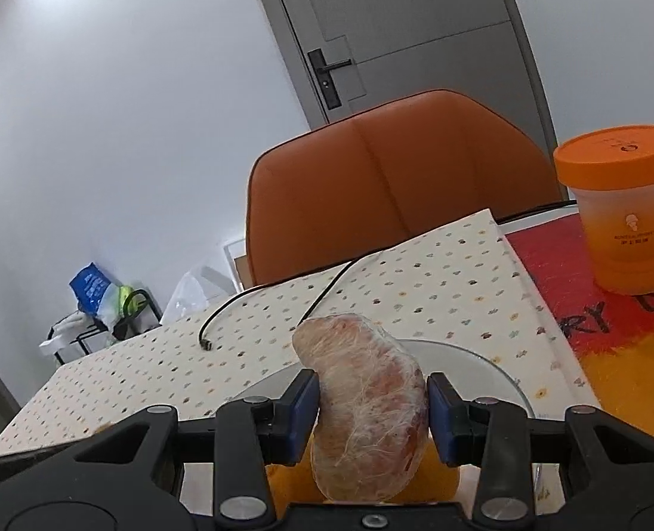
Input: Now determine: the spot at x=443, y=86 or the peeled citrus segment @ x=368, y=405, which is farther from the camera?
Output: spot at x=443, y=86
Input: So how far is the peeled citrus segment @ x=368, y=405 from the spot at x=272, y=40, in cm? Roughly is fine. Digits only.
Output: 167
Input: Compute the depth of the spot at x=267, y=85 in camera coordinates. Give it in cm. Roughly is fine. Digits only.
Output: 159
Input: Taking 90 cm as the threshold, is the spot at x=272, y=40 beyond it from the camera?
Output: yep
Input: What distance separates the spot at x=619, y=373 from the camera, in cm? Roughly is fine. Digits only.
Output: 21
